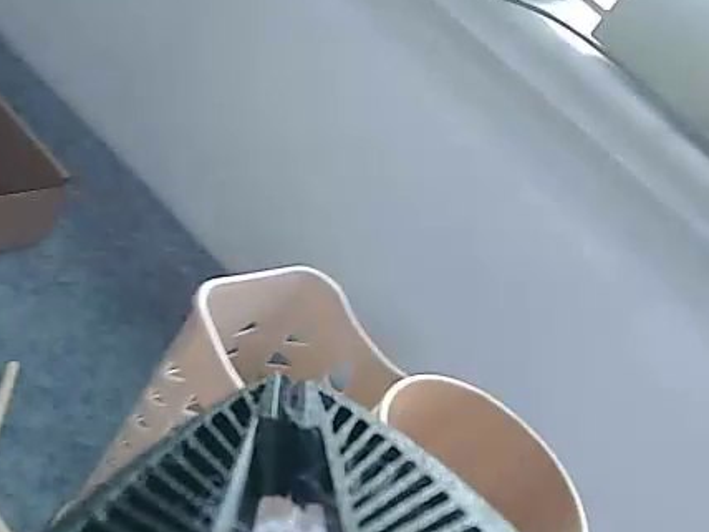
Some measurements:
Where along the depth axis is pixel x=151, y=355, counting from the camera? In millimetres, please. 443 mm
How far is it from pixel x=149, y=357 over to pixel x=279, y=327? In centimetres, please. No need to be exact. 16 cm
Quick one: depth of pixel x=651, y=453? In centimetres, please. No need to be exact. 43 cm
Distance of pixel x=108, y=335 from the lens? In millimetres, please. 435 mm
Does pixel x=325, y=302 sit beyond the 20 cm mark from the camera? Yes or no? yes
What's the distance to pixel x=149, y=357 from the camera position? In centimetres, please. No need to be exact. 44 cm
